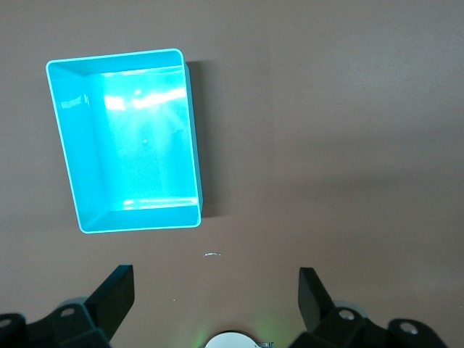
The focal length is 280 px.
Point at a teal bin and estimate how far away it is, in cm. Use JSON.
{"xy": [123, 105], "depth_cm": 59.0}
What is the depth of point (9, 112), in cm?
59.8
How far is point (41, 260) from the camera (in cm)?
67.5
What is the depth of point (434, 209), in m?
0.625
